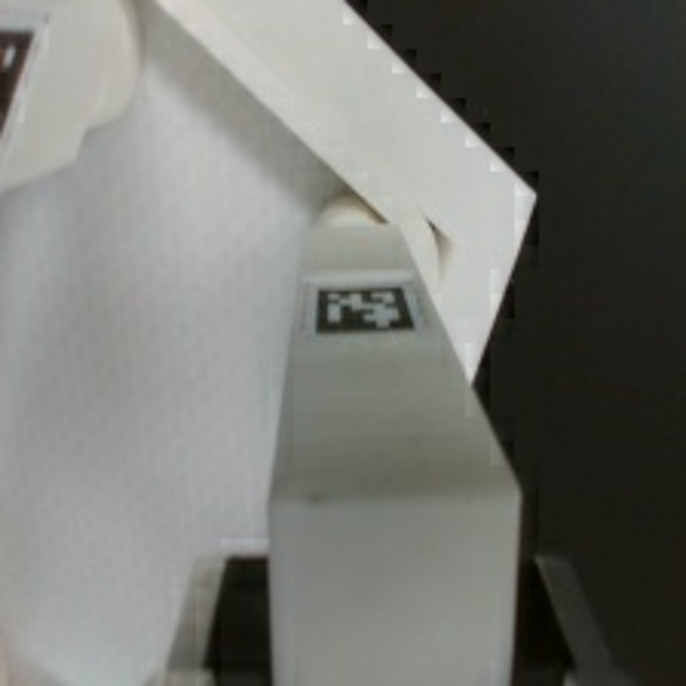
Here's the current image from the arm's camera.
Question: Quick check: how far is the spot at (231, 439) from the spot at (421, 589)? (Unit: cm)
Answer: 15 cm

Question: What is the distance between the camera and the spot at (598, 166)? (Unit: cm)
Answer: 19 cm

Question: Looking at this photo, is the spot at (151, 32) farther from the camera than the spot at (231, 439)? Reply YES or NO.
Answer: NO

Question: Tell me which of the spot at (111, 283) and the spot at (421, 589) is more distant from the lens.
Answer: The spot at (111, 283)

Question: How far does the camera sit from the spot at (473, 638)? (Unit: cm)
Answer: 7 cm

